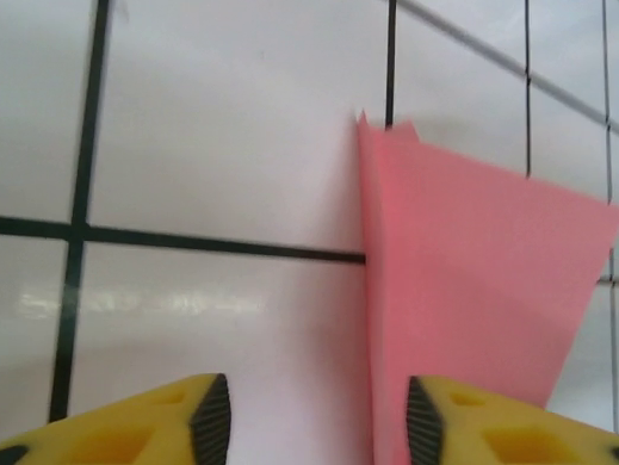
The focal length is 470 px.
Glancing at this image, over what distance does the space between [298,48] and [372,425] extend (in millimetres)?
126

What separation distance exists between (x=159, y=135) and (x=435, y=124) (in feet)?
0.375

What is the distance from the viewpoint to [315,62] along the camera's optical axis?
15.1 centimetres

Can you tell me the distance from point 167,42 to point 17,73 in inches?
1.45

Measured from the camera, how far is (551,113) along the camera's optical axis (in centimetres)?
25.0

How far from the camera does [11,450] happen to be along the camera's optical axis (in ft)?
0.215

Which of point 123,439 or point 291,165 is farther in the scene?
point 291,165

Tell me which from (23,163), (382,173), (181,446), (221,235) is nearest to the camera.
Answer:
(181,446)

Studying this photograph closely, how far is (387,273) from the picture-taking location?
0.533 ft

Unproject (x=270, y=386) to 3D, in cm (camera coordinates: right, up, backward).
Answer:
(-1.1, -4.4, -13.6)

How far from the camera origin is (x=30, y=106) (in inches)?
4.01

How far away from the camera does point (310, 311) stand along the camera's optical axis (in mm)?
146

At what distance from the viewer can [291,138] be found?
14.4cm

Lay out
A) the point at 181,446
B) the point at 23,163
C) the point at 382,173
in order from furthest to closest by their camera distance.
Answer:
the point at 382,173, the point at 23,163, the point at 181,446

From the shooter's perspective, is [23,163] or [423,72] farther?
[423,72]

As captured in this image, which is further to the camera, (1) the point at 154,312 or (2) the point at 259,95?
(2) the point at 259,95

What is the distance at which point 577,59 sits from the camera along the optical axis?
27.5 cm

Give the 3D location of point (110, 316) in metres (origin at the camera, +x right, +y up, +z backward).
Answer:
(-0.046, -0.020, -0.110)

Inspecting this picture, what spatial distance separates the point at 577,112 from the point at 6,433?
0.987 ft

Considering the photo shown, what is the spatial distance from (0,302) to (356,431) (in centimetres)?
11.0

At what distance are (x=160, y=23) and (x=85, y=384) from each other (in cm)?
9.0

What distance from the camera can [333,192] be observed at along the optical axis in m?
0.153

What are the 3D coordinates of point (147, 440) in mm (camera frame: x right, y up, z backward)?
(-25, -32, -72)
